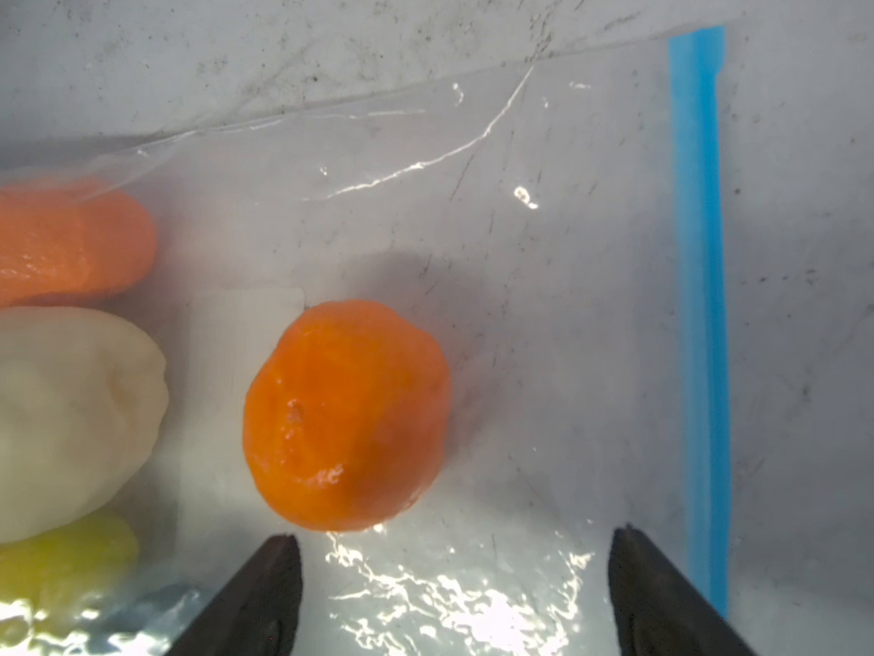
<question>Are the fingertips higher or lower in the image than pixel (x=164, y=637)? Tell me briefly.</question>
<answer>In the image, the fingertips appear higher than pixel (x=164, y=637).</answer>
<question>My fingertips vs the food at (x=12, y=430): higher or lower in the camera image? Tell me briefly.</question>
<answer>In the camera image, the fingertips appear lower than the food at (x=12, y=430).</answer>
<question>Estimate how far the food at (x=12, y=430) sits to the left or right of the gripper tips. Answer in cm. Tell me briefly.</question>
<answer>Probably 12.9 centimeters to the left.</answer>
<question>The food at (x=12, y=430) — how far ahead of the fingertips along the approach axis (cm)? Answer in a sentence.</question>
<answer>I'd say 4.6 centimeters.</answer>
